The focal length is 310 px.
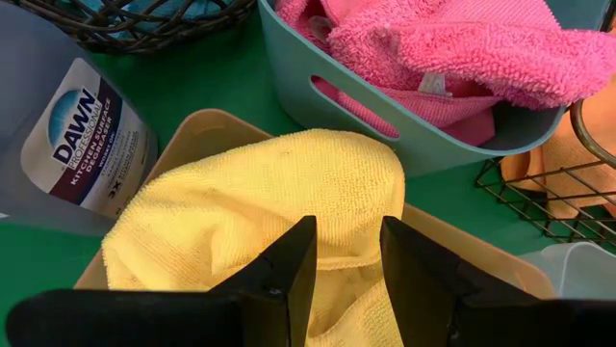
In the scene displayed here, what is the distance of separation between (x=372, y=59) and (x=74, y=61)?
0.149 m

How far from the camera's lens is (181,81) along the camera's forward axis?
0.266 meters

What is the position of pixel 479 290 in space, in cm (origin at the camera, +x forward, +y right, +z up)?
(5.9, 3.2, -2.2)

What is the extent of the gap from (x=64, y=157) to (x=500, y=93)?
22.6 cm

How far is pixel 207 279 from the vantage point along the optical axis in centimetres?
14.2

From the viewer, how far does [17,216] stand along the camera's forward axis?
5.21 inches

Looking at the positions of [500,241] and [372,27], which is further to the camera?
[500,241]

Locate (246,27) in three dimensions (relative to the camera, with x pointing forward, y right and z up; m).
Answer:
(0.292, -0.060, 0.140)

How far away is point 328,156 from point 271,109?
0.473 ft

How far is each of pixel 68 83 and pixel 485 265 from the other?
262mm

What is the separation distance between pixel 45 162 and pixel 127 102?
0.071 metres

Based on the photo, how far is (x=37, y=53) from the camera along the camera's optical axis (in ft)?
0.425

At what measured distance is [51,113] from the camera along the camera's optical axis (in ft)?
0.420

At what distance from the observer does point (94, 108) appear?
15.3 cm

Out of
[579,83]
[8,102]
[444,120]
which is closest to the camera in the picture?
[8,102]

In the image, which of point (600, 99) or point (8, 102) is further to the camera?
point (600, 99)

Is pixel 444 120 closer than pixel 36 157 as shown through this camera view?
No

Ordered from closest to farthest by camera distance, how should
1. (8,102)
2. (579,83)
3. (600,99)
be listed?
(8,102) < (579,83) < (600,99)

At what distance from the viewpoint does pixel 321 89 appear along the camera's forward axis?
0.626 ft

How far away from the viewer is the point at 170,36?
0.725 ft

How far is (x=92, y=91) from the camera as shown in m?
0.151

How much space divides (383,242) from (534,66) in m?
0.118

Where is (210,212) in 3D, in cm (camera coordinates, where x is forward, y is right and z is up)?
(14.4, -4.7, -1.7)
